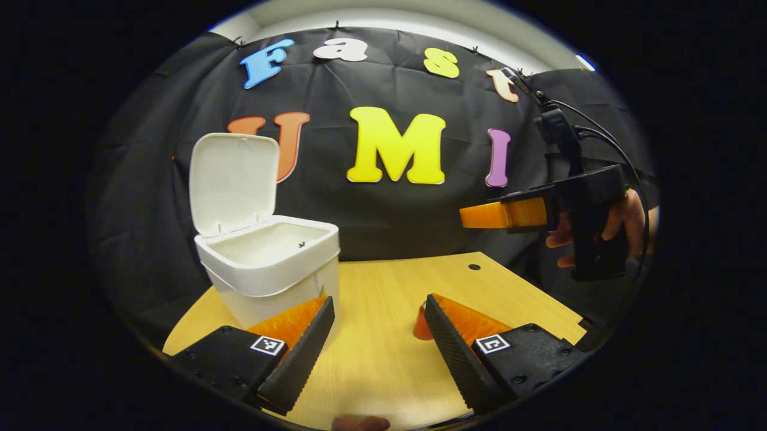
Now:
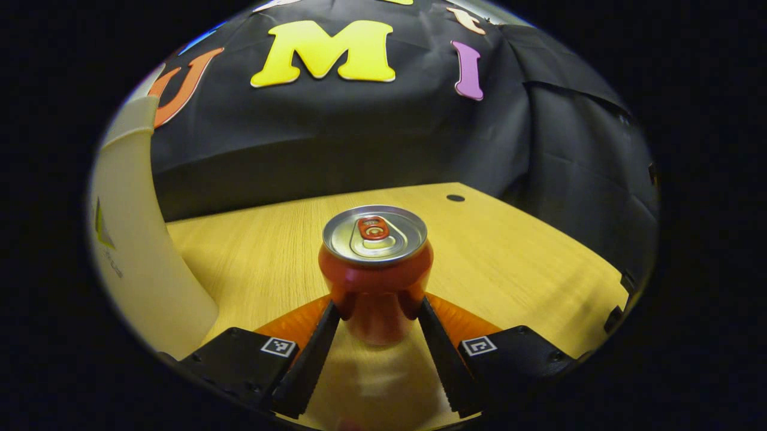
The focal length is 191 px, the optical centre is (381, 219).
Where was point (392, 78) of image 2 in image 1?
[442, 181]
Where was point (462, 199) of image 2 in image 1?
[479, 267]
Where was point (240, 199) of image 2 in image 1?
hidden
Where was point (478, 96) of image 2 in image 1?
[503, 183]
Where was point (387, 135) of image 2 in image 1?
[435, 223]
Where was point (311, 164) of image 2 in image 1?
[383, 240]
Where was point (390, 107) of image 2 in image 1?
[438, 204]
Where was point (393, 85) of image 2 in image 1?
[443, 185]
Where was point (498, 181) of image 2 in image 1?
[512, 248]
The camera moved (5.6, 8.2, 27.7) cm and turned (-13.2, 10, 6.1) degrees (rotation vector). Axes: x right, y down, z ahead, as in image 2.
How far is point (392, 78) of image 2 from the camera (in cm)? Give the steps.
Match in image 1: (442, 181)
Lens distortion: too large to triangulate
Depth ≈ 36.3 cm
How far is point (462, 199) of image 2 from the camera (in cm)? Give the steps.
Match in image 1: (479, 267)
Lens distortion: too large to triangulate
Depth ≈ 49.5 cm
